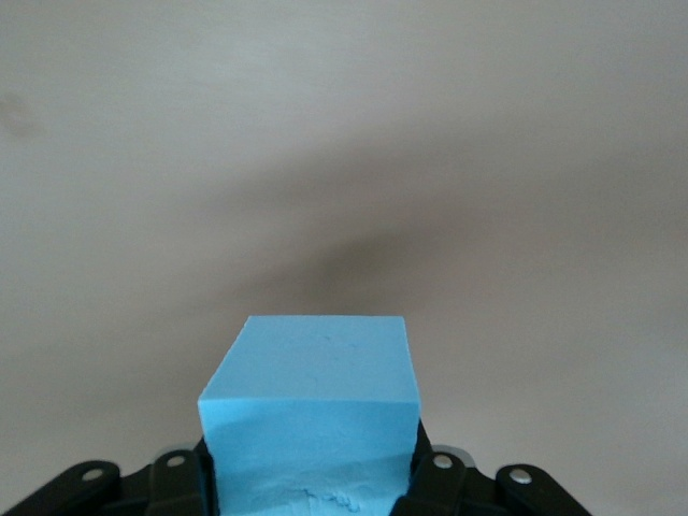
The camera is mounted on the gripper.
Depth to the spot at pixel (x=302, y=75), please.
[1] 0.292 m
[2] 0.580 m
[1] 0.292 m
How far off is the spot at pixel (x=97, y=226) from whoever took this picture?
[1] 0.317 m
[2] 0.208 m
[1] 0.317 m
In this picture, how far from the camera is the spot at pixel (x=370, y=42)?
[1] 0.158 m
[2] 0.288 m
[2] 0.288 m
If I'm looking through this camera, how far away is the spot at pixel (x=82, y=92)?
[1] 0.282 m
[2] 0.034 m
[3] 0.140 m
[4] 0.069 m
[1] 0.282 m
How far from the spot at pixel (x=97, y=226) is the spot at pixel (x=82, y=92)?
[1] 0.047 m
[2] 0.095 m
[2] 0.095 m
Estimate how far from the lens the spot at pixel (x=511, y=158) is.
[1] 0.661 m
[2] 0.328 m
[2] 0.328 m
